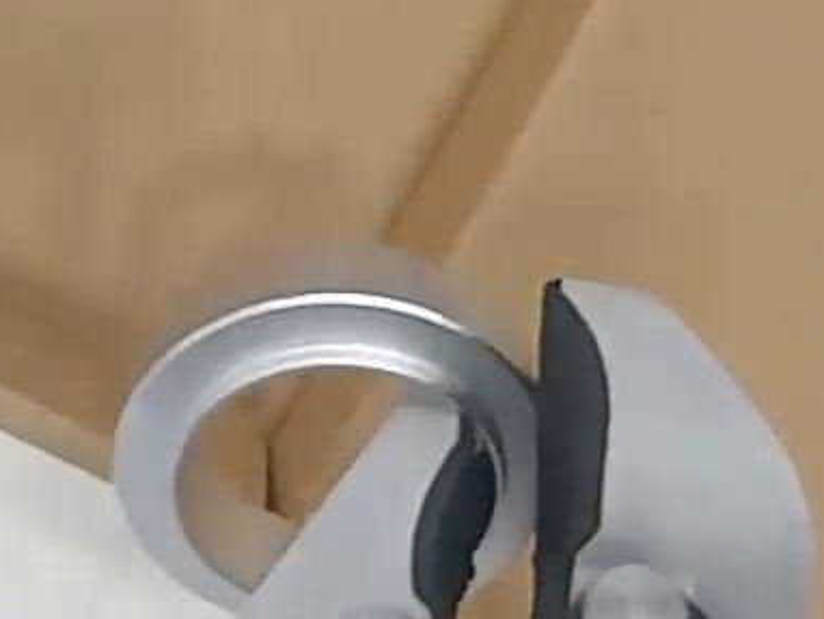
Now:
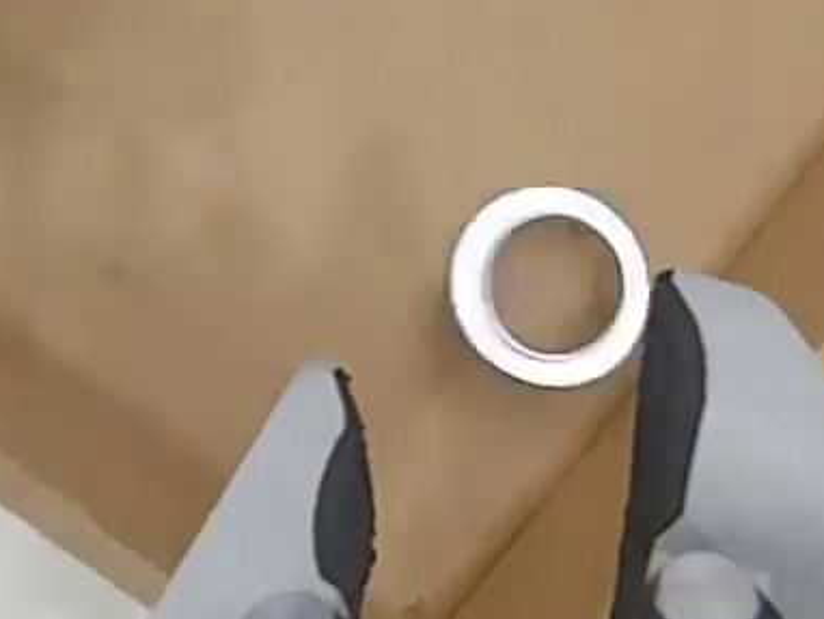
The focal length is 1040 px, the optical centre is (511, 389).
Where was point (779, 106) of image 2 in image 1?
out of view
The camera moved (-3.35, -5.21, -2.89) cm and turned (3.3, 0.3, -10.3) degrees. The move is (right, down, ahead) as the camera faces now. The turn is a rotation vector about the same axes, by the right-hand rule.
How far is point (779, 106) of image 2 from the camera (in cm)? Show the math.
Same point in image 1: out of view, so can't triangulate
Depth ≈ 28.0 cm
